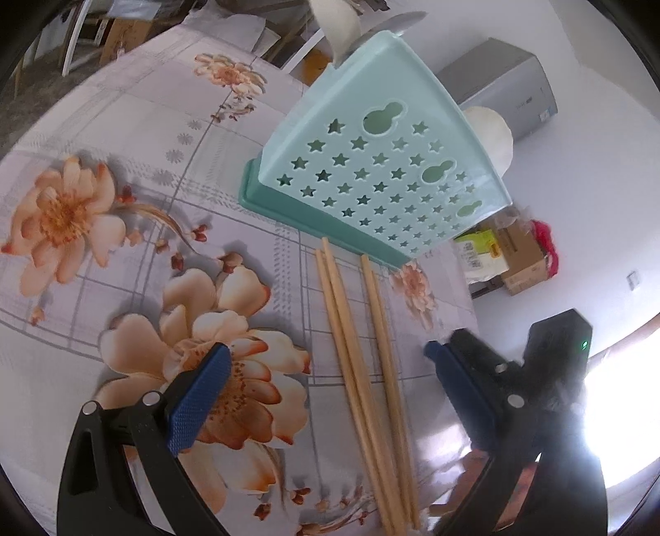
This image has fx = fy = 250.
Depth comparison between the spot at (x=318, y=197) and the spot at (x=166, y=355): which is farther? Format: JSON
Answer:
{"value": "spot at (x=318, y=197)"}
How far is the spot at (x=166, y=355) away from the spot at (x=303, y=116), in m? Format: JSON
Answer:
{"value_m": 0.141}
Judge whether the spot at (x=466, y=418) lies more than 0.041 metres away from the camera. Format: JSON
Answer:
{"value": true}
Does the camera see the spot at (x=187, y=416) at a greater distance than the spot at (x=303, y=116)? Format: JSON
Answer:
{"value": false}
Which sits further from the lens, the spot at (x=532, y=332) or the spot at (x=222, y=255)? Format: JSON
Answer:
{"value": "spot at (x=532, y=332)"}
Length of the straight line joining the spot at (x=466, y=418) and the spot at (x=318, y=197), in m? Format: JSON
Answer:
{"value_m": 0.156}
